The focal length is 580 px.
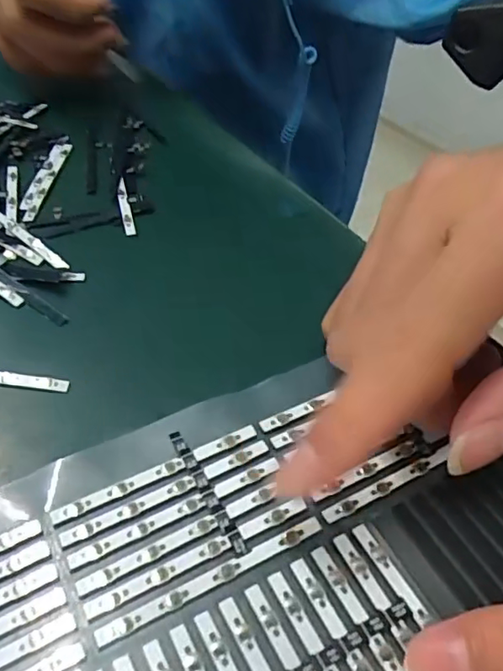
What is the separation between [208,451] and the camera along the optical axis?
16.5cm

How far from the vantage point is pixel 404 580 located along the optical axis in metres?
0.145

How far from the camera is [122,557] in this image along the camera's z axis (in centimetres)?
14.2

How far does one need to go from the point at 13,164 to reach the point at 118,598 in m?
0.199

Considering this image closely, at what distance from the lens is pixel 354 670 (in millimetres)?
130

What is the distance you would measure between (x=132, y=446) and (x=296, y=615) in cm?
6.3

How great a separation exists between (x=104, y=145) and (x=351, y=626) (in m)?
0.233

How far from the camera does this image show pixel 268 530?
0.491ft

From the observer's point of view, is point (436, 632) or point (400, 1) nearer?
point (436, 632)

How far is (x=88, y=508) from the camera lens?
0.151 meters

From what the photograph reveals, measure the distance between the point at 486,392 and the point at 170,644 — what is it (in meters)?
0.098

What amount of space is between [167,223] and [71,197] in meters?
0.045

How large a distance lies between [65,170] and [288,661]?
0.714ft

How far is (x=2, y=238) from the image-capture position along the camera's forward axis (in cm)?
22.2

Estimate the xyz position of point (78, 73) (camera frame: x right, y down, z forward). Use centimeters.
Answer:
(-9.2, -13.9, 30.4)

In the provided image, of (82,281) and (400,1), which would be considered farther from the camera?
(400,1)

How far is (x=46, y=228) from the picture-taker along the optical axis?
23.3cm

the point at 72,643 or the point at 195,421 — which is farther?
the point at 195,421

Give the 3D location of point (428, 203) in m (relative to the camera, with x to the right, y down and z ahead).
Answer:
(0.048, -0.036, 0.158)

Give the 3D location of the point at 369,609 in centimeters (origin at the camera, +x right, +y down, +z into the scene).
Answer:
(2.8, 6.5, 13.9)

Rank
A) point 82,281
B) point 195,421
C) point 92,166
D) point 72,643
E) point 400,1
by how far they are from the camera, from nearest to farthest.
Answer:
point 72,643 < point 195,421 < point 82,281 < point 92,166 < point 400,1

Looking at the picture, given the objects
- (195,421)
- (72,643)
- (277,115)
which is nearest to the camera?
(72,643)

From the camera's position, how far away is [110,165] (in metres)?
0.267
